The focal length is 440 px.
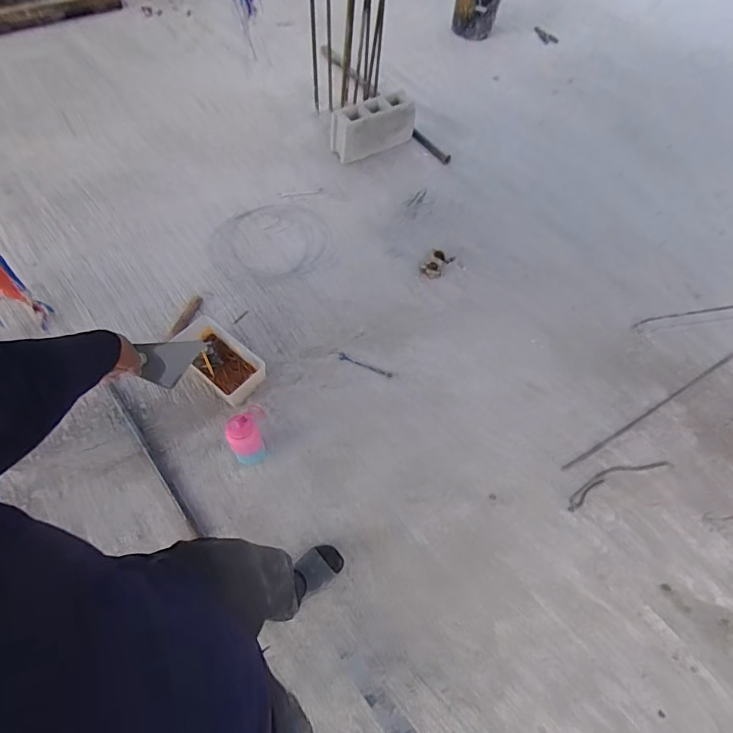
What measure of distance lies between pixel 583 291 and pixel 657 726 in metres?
1.368

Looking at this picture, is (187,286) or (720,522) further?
(187,286)

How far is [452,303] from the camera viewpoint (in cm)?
163.8

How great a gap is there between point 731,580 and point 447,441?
86.9 centimetres

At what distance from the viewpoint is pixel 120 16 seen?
80.49 inches

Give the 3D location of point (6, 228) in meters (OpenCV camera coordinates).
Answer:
(-1.288, -0.495, 1.579)

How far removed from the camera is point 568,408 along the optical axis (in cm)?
149.5

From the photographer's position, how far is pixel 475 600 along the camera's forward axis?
47.43 inches

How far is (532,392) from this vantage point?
1507 millimetres

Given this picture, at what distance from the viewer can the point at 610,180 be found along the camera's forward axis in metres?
2.084

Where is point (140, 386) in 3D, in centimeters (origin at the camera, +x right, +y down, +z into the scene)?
(-70.6, 6.2, 138.1)

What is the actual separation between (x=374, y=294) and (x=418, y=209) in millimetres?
482

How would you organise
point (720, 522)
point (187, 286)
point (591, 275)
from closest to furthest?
point (720, 522) → point (187, 286) → point (591, 275)

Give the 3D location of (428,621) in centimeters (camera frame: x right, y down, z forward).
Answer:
(16.5, 68.3, 118.2)

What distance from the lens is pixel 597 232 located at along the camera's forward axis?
6.428 ft

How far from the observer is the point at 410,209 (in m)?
1.877

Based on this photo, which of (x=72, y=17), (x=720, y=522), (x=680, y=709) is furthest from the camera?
(x=72, y=17)

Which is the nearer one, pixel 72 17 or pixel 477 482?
pixel 477 482

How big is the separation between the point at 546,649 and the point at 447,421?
66.6cm

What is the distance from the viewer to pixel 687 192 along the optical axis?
6.798 ft

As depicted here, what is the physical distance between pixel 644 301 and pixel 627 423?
1.813 ft

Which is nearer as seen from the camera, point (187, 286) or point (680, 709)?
point (680, 709)

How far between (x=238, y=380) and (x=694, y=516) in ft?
4.829
